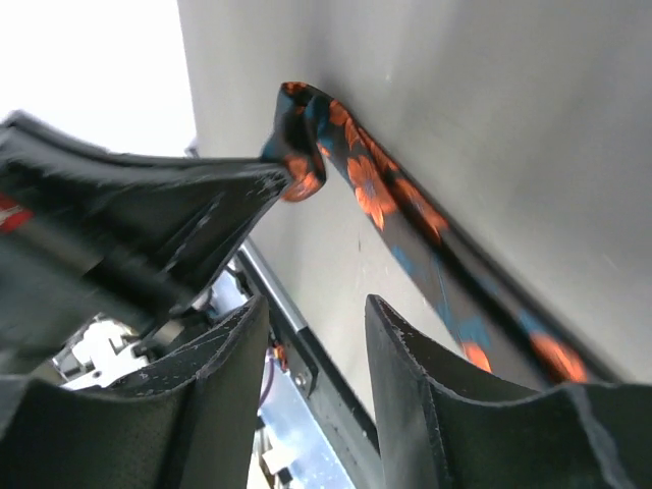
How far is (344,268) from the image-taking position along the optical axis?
29.4 cm

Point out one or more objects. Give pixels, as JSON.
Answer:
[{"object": "tie", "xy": [377, 199]}]

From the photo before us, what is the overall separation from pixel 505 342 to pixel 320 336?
24.8 cm

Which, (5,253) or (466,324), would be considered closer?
(5,253)

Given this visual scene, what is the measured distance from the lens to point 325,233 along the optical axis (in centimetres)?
30.2

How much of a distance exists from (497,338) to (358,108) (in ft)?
0.439

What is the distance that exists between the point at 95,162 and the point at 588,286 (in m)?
0.193

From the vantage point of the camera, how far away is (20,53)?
1.441 feet

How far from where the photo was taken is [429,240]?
186 millimetres

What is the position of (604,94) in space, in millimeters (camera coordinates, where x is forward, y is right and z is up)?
(114, 80, 44)

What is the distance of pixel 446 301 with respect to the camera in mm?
186

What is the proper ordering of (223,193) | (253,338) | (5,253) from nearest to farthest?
1. (253,338)
2. (5,253)
3. (223,193)

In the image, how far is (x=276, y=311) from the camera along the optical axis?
0.466m

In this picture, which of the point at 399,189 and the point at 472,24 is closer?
the point at 472,24

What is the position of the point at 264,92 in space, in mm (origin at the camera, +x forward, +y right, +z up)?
(305, -47, 119)

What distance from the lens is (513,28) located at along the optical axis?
129mm

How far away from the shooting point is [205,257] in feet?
0.638
